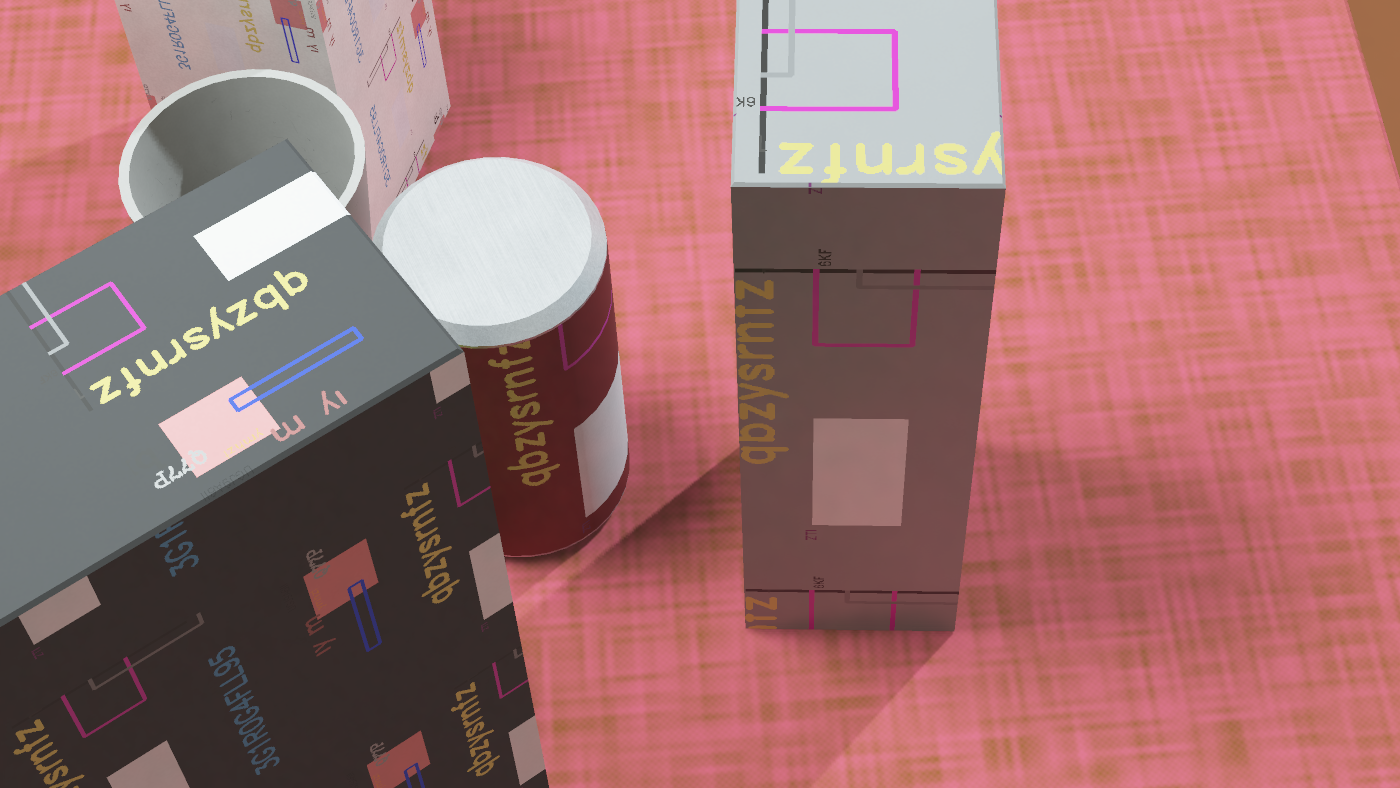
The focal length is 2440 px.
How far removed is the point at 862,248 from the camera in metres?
0.583

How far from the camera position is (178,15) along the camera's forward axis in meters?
0.745

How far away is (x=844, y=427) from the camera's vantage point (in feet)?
2.128

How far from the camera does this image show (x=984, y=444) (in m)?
0.779

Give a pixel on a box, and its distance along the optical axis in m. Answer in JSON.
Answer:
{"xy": [862, 301], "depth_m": 0.601}

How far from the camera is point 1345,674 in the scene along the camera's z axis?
72.9 centimetres

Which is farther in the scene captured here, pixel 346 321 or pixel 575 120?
pixel 575 120

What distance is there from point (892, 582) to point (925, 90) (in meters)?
0.188

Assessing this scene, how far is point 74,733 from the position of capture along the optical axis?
1.419 ft

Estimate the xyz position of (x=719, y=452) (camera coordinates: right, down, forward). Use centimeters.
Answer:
(0.6, 1.9, 78.0)

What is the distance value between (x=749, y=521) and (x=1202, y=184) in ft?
0.783

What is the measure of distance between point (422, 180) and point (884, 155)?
0.563 ft

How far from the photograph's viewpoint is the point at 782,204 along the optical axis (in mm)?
570

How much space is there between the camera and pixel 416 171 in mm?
844

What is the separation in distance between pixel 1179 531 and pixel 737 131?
10.01 inches

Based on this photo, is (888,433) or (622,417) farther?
(622,417)

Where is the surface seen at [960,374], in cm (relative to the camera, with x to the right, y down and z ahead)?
(6.7, -0.5, 62.6)

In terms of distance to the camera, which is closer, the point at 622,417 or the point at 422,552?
the point at 422,552
